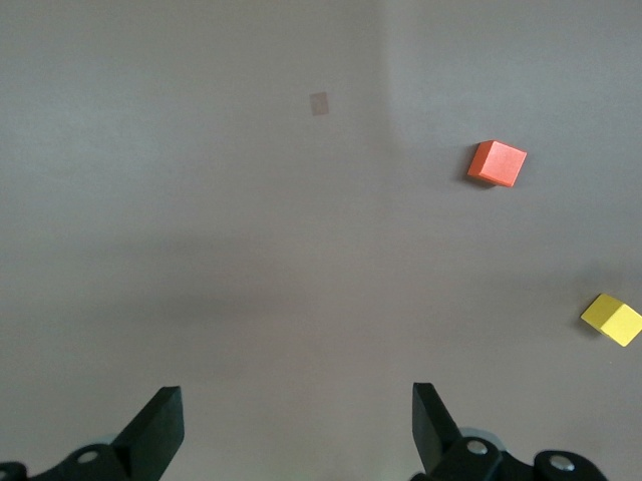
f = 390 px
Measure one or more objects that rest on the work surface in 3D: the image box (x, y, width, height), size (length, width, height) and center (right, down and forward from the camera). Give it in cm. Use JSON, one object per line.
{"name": "red cube", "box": [467, 140, 60, 47], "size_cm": [5.4, 5.3, 4.2], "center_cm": [23.9, -10.6, 53.4]}

